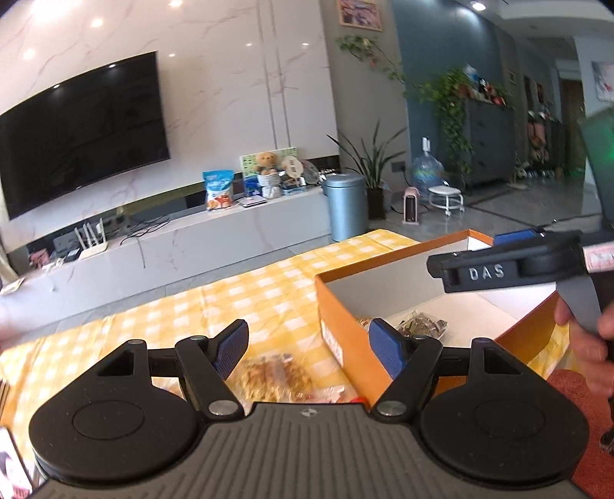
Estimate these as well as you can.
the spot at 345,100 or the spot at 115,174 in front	The spot at 115,174.
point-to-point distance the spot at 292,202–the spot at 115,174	1.10 meters.
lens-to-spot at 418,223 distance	1.89 meters.
